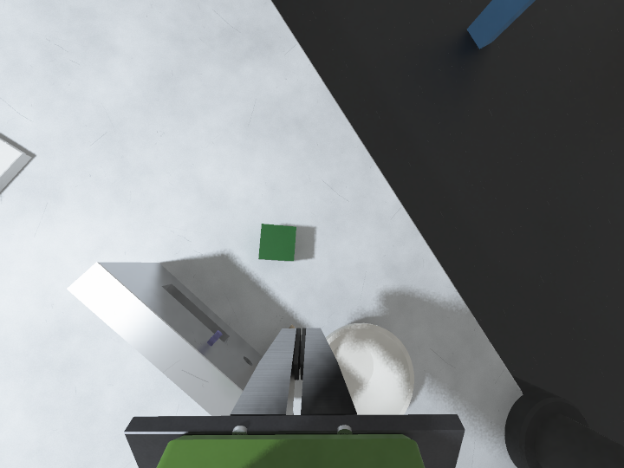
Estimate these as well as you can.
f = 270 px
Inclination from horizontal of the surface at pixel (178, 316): 90°
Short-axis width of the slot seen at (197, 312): 24 millimeters
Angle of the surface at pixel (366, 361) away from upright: 90°
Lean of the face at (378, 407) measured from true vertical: 32°
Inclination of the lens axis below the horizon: 78°
